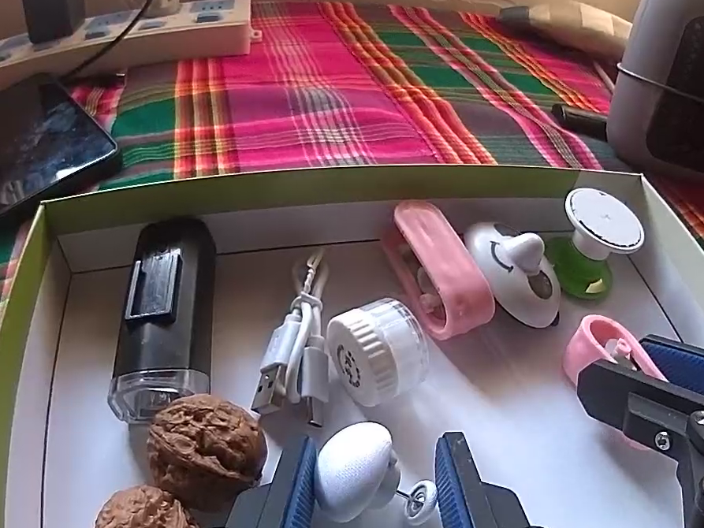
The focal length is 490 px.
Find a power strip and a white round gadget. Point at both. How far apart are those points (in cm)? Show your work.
Power strip: pixel (206, 28), depth ≈ 27.0 cm
White round gadget: pixel (517, 270), depth ≈ 15.7 cm
Difference across the image ≈ 24.3 cm
Depth difference = 27.0 − 15.7 = 11.3 cm
Distance = √(difference across the image² + depth difference²) = √(24.3² + 11.3²) = 26.8 cm
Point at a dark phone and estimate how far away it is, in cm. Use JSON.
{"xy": [31, 146], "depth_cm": 19.3}
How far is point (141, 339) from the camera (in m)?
0.121
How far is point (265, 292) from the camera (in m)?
0.164
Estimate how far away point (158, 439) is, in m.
0.105
